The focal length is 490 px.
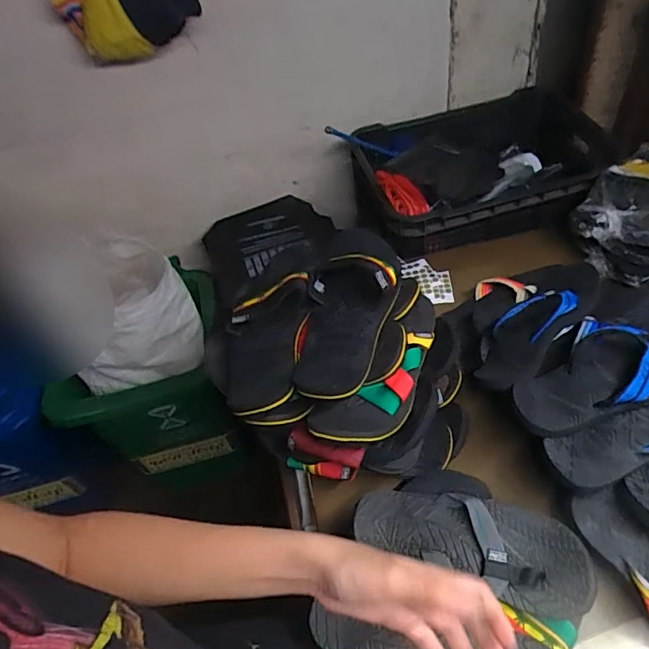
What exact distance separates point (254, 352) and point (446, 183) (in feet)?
2.16

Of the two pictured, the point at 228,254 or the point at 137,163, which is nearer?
the point at 137,163

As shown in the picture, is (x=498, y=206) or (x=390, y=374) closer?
(x=390, y=374)

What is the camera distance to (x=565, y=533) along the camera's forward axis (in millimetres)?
494

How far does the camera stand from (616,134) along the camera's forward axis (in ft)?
3.81

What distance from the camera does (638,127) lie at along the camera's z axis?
1.12m

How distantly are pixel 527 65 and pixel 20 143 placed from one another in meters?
1.20

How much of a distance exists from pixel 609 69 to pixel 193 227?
1072 mm

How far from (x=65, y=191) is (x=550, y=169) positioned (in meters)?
1.15

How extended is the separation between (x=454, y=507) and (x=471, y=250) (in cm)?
62.5

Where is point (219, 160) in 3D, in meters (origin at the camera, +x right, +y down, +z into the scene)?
(-0.241, -0.388, 1.228)

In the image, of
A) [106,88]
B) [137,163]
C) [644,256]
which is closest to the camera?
[644,256]

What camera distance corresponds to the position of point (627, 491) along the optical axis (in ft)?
1.70

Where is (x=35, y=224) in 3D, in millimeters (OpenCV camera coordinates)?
(-694, -240, 1300)

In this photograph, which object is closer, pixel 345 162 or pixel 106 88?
pixel 106 88

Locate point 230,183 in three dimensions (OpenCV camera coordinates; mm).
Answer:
(-223, -348, 1276)

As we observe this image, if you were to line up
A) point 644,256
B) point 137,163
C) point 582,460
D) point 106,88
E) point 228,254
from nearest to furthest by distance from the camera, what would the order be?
point 582,460, point 644,256, point 106,88, point 137,163, point 228,254

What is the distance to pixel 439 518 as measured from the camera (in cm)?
54.5

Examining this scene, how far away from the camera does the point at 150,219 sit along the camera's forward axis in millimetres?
1321

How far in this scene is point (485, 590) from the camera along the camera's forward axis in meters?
0.32

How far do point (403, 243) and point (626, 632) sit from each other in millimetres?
732

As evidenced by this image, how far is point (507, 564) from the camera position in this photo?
49.3cm

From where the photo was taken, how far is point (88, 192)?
1279 mm
